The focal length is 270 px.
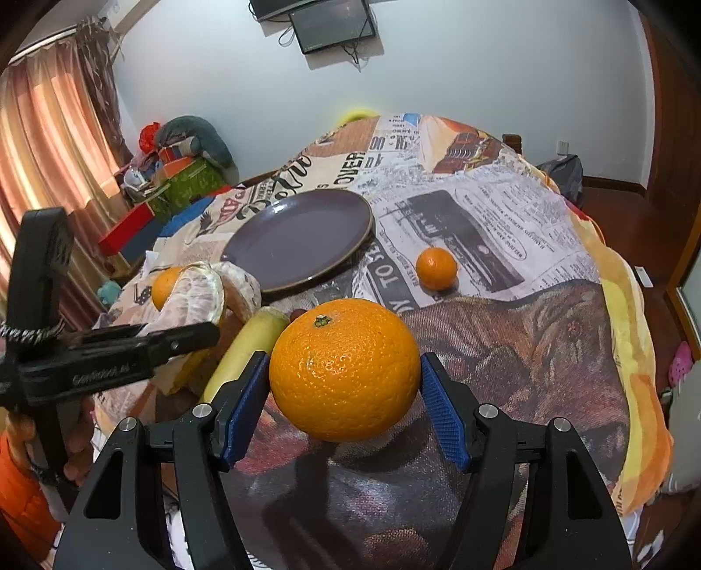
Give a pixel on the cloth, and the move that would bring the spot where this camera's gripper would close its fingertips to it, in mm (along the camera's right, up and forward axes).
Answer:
(504, 351), offset (113, -6, 34)

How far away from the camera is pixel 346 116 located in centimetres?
130.3

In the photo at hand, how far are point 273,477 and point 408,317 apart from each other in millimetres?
144

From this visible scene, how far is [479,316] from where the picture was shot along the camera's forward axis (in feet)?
0.609

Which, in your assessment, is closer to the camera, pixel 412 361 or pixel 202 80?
pixel 412 361

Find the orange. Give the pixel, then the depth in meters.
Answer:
(345, 368), 0.091 meters

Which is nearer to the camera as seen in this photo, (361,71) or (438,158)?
(438,158)

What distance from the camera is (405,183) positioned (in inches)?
14.98

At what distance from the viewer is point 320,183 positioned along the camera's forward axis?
0.512 metres

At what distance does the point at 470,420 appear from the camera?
0.224 ft

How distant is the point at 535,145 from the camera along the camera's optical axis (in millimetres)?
1141

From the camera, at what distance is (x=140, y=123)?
4.537ft

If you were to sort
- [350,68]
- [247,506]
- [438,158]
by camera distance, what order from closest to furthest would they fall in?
1. [247,506]
2. [438,158]
3. [350,68]

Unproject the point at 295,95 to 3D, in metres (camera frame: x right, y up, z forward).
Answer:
(-0.271, 1.111, 1.239)

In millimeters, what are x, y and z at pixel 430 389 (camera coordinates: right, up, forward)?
(33, -37, 95)

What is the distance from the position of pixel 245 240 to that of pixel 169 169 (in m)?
1.446

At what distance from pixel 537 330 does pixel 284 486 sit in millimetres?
209

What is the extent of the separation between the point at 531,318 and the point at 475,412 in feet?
0.517

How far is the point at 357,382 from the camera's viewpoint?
0.294 feet
